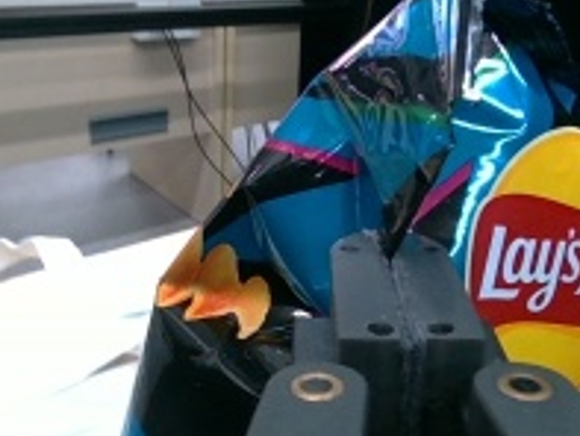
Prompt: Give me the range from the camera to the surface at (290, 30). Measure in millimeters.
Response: approximately 1813 mm

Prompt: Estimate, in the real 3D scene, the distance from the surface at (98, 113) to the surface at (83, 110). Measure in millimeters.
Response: approximately 37 mm

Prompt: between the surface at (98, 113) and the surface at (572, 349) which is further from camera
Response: the surface at (98, 113)

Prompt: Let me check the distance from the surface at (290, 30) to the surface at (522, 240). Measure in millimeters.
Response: approximately 1763 mm

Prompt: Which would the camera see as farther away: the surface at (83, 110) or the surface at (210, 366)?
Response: the surface at (83, 110)

